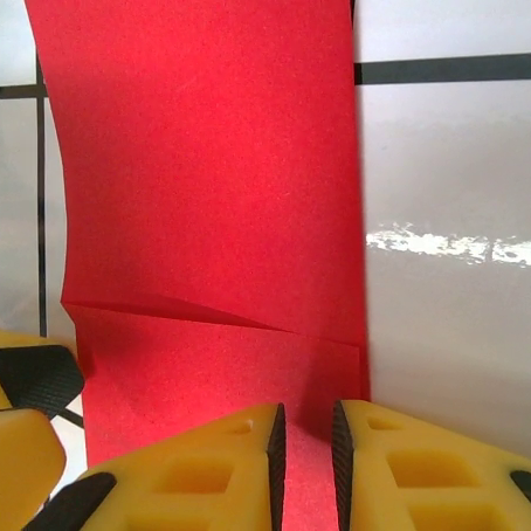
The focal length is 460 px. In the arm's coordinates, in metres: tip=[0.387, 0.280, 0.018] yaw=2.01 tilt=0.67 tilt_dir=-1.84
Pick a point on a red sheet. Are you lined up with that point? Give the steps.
Red sheet: at (200, 83)
Where the gripper would land if lowered straight down: (320, 418)
Error right in the picture ~ -0.028 m
Error up in the picture ~ 0.073 m
Picture right, in the arm's axes = (cos(yaw), sin(yaw)) = (cos(2.01), sin(2.01)) = (-0.425, 0.905)
Picture up, in the arm's axes = (-sin(yaw), cos(yaw)) = (-0.905, -0.425)
Move = error right * picture right + error up * picture up = -0.028 * (-0.425, 0.905) + 0.073 * (-0.905, -0.425) = (-0.054, -0.056) m
Goal = tip + move = (0.387, 0.280) + (-0.054, -0.056) = (0.333, 0.224) m
Length of the move = sqrt((-0.054)**2 + (-0.056)**2) = 0.078 m
Lined up (within 0.02 m)? 0.078 >= 0.02, so no
